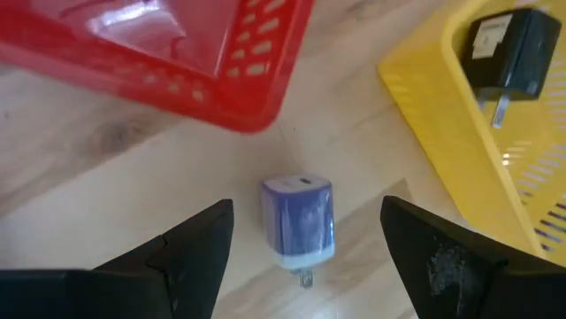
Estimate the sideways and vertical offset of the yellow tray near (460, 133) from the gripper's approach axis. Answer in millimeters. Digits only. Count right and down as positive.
[66, -25]
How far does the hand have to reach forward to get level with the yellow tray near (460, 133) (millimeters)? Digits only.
25
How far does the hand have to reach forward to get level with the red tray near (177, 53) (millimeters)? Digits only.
30
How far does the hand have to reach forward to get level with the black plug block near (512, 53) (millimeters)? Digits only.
53
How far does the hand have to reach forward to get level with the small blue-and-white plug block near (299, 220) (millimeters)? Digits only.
13
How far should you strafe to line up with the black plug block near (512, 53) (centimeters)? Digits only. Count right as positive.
10.1
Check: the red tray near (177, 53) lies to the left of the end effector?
Yes.
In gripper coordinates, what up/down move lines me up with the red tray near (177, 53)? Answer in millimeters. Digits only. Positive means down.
-57
